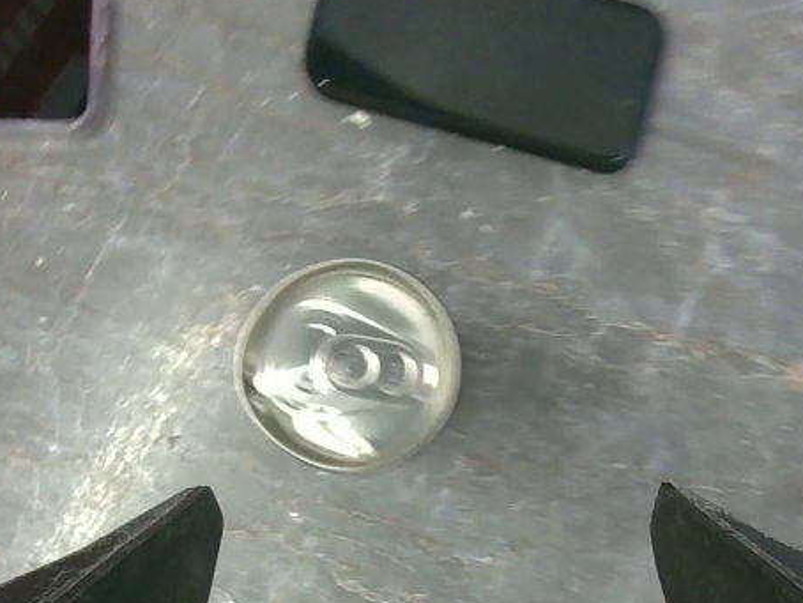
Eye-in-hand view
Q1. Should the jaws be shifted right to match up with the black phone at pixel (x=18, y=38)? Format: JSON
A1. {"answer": false}

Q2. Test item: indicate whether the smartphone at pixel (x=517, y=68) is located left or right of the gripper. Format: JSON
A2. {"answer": "right"}

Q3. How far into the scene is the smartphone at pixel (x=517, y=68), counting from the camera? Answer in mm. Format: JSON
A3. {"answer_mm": 331}

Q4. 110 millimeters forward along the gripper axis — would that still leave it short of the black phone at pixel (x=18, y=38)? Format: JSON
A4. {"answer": true}

